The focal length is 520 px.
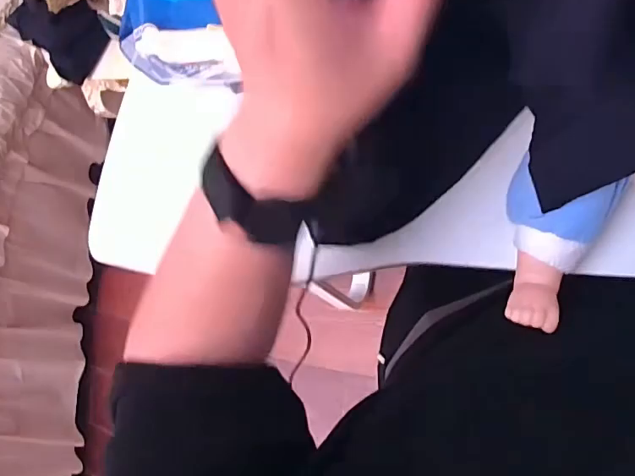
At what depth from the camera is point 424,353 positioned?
53.8 centimetres

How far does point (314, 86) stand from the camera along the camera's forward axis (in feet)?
0.658

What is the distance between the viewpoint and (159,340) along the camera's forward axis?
31.0cm

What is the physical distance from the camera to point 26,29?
3.241ft

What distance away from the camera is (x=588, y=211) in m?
0.297

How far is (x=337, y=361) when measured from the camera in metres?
1.178

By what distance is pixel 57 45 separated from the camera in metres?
1.016

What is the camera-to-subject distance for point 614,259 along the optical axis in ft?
1.098
